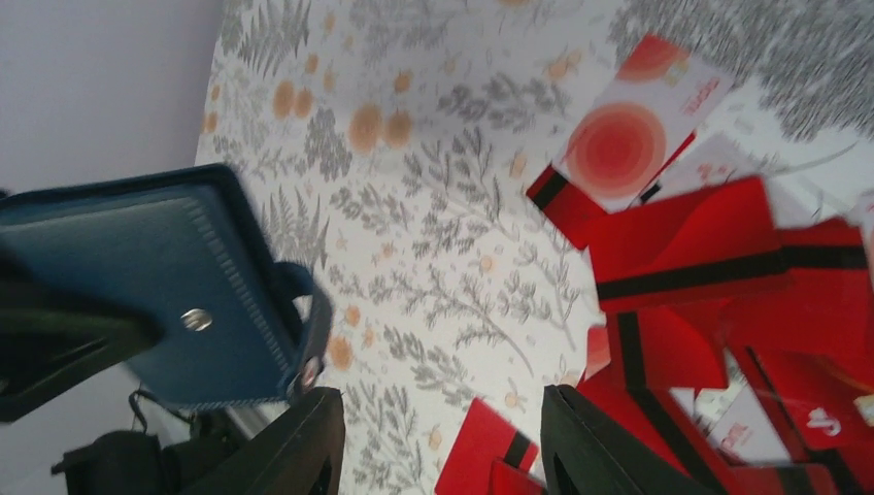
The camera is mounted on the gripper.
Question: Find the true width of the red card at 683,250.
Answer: 5.2 centimetres

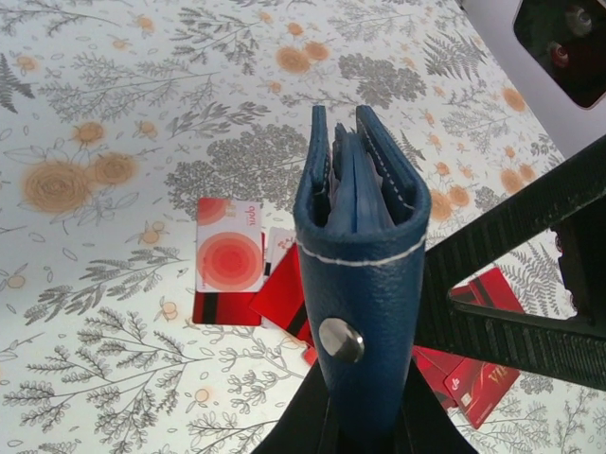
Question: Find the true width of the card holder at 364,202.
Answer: 1.6 centimetres

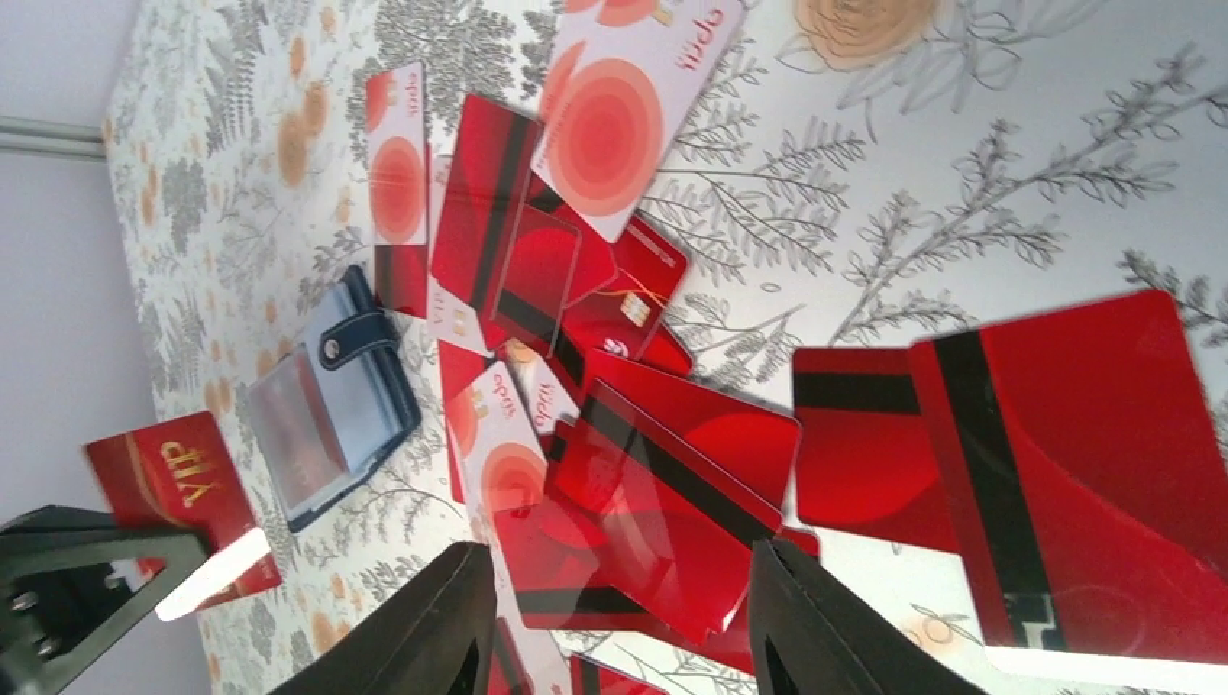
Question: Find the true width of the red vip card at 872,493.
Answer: 3.6 centimetres

